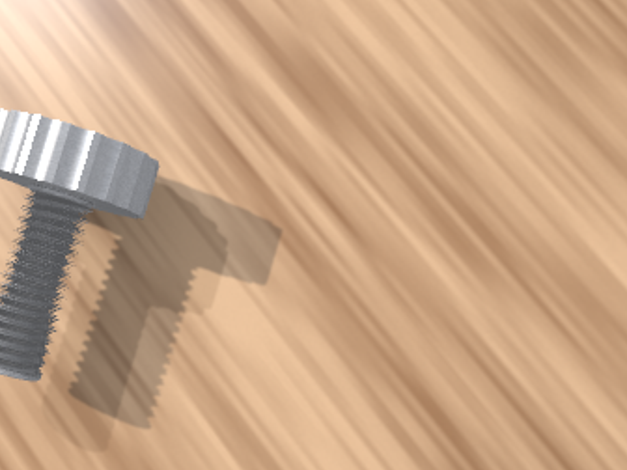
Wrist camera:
[request] does the camera sit more than 10 inches from the bolt at pixel (x=51, y=222)
Yes or no?
[reply] No.
[request] Please verify whether the lens is less than 8 inches from point (x=189, y=170). Yes or no?
[reply] Yes.
[request] i need the depth for point (x=476, y=396)
Give it in inches.
[reply] 6.0
[request] Does point (x=542, y=135) sit beyond the 4 inches mark from the camera? Yes or no?
[reply] Yes.
[request] Please determine how far apart the bolt at pixel (x=51, y=222) and point (x=293, y=82) are. Give it in inches.
[reply] 2.0
[request] Estimate depth: point (x=293, y=82). Give it in inches.
[reply] 6.4
[request] does point (x=94, y=426) exceed 4 inches in distance from the camera
Yes or no?
[reply] Yes.
[request] Could you estimate how far point (x=81, y=390) is from the camera in inches?
[reply] 6.2
